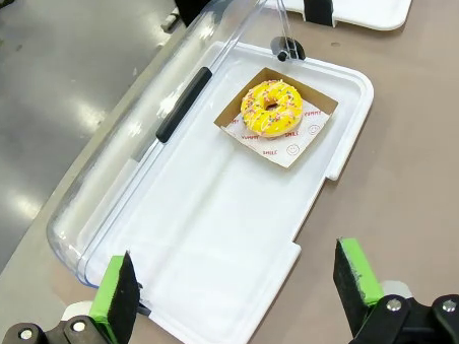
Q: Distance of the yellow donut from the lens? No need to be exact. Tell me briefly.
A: The yellow donut is at a depth of 548 mm.
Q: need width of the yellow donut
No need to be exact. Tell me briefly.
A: The yellow donut measures 91 mm across.
